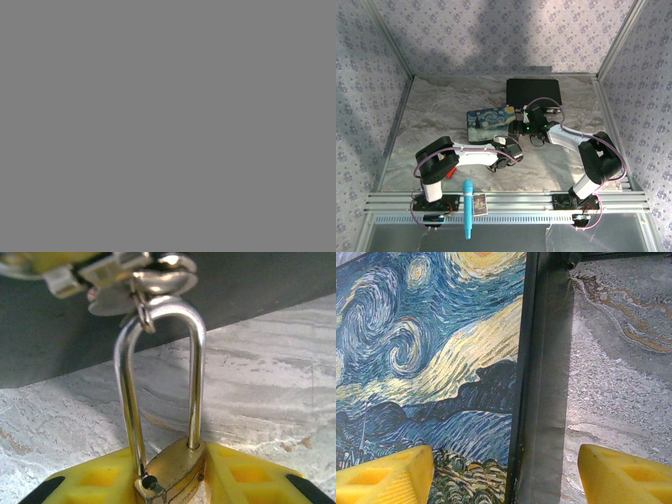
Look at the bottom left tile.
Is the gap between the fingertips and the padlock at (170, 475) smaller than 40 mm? yes
